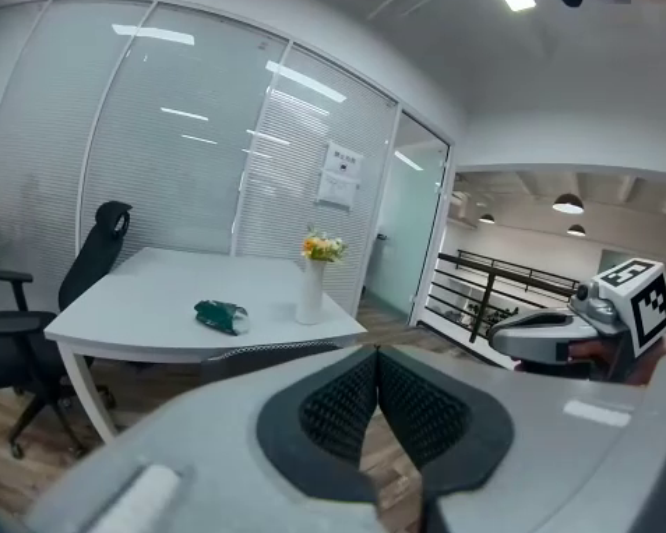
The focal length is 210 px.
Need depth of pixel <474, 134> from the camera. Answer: Looks like 194 cm.
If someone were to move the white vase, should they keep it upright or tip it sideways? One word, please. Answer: Upright
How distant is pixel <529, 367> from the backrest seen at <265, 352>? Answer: 53 cm
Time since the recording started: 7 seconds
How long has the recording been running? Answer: 7 seconds
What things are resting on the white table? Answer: A green packet and a vase of flowers
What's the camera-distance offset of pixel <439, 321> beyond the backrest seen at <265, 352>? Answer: Pixel <439, 321> is 199 cm farther back.
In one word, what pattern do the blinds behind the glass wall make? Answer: Stripes
